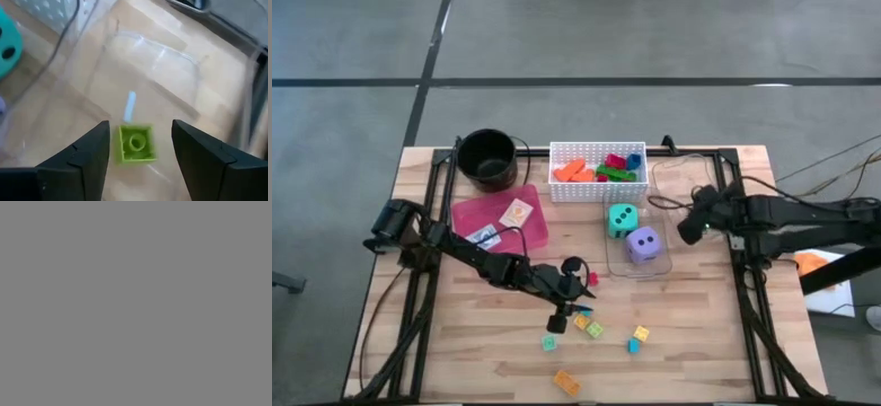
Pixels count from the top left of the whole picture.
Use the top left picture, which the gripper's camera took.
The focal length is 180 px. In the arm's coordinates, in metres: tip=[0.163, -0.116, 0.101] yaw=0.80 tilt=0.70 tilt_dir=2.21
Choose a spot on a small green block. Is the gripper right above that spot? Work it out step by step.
Small green block: at (136, 143)
Spot straight below the gripper: (125, 144)
Gap right in the image ≈ 0.013 m
Gap up in the image ≈ 0.002 m
Image right, in the arm's axes = (cos(yaw), sin(yaw)) = (cos(0.80), sin(0.80)) = (0.697, 0.717)
Image up, in the arm's axes = (-sin(yaw), cos(yaw)) = (-0.717, 0.697)
Move = gap right × image right + gap up × image up = 0.013 × (0.697, 0.717) + 0.002 × (-0.717, 0.697) = (0.008, 0.011) m
New position = tip + move = (0.163, -0.116) + (0.008, 0.011) = (0.171, -0.105) m
Length of the move = √(0.008² + 0.011²) = 0.014 m
Lined up (within 0.02 m)? 0.014 < 0.02, so yes
